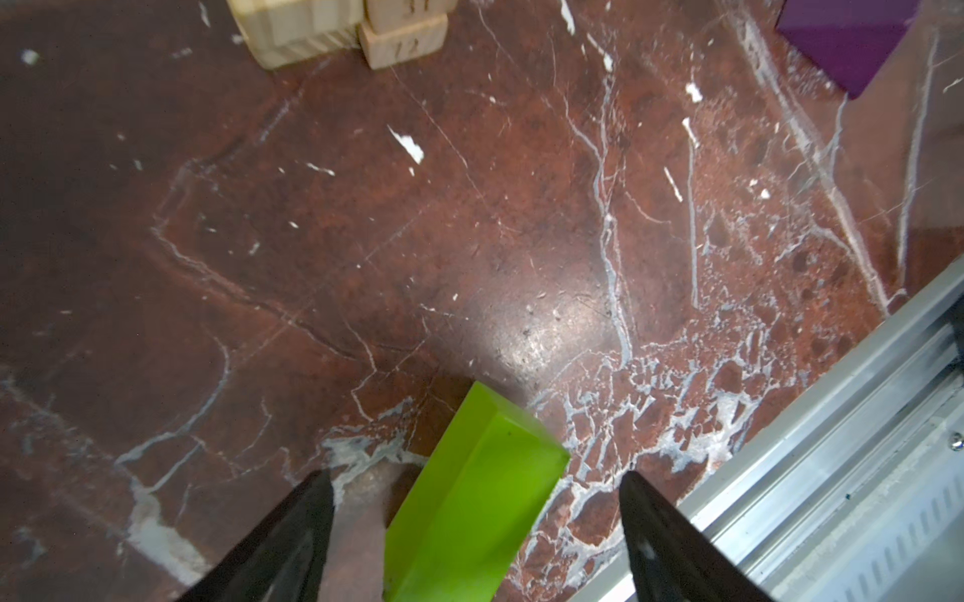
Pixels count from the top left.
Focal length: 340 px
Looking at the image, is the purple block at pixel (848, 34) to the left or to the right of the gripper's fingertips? right
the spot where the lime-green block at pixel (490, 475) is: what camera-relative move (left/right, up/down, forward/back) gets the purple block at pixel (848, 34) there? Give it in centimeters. left: 14.7 centimetres, down: 14.9 centimetres, back: 4.0 centimetres
